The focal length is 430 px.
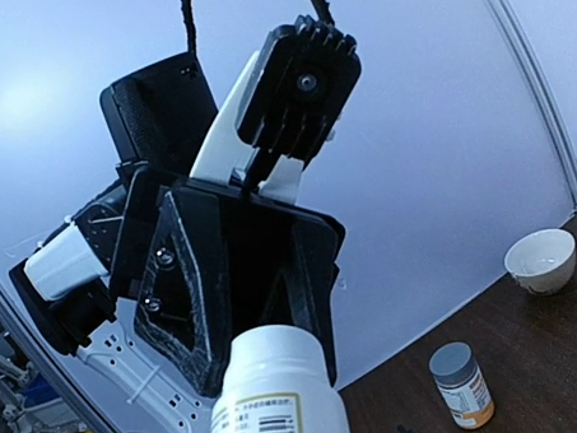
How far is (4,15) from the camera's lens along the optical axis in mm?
545

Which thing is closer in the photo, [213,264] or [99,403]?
[213,264]

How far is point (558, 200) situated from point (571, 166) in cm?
7.4

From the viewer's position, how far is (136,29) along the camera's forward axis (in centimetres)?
59.0

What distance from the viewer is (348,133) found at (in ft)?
2.20

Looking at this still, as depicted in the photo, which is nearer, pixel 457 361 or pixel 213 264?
pixel 213 264

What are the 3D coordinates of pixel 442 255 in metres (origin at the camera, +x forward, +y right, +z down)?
(0.731, 0.273, 0.068)

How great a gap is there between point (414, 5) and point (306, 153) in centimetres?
62.0

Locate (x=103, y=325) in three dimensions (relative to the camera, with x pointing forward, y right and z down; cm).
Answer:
(46.6, -21.7, 12.8)

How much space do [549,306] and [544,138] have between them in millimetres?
350

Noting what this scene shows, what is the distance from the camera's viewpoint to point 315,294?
146mm

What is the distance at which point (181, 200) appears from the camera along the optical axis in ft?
0.51

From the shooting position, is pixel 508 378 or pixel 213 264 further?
pixel 508 378

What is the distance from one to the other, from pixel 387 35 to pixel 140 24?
1.286ft

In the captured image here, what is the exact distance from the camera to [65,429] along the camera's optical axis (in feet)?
2.74

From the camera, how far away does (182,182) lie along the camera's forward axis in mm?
176

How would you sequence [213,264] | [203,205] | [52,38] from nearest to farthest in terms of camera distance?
[213,264] < [203,205] < [52,38]

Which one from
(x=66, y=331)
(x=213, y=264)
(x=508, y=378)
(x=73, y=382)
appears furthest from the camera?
(x=73, y=382)

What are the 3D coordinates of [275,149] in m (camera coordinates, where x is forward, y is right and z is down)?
(0.168, -0.005, -0.026)

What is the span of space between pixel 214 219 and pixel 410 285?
639mm

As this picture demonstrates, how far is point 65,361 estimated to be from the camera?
2.141ft

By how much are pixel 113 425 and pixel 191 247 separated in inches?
28.45

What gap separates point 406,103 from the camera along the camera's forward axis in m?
0.68
